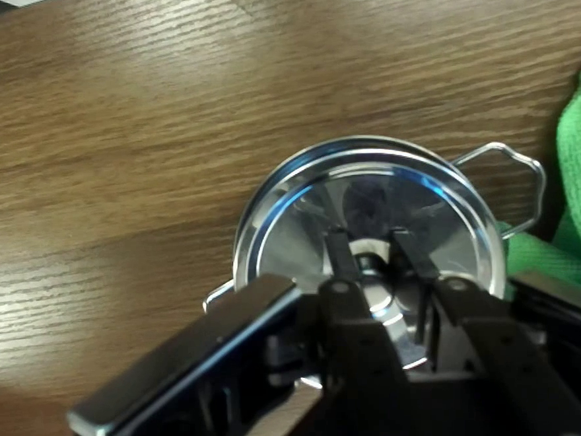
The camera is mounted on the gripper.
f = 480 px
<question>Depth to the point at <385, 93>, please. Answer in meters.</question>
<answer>0.21 m.</answer>
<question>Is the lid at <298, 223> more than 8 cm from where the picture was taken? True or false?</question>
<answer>True.</answer>
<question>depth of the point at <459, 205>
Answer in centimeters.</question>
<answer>17 cm.</answer>
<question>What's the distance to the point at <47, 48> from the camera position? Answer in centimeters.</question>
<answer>22 cm.</answer>
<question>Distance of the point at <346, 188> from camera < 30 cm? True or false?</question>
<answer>True.</answer>
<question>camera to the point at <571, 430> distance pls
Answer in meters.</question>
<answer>0.08 m.</answer>
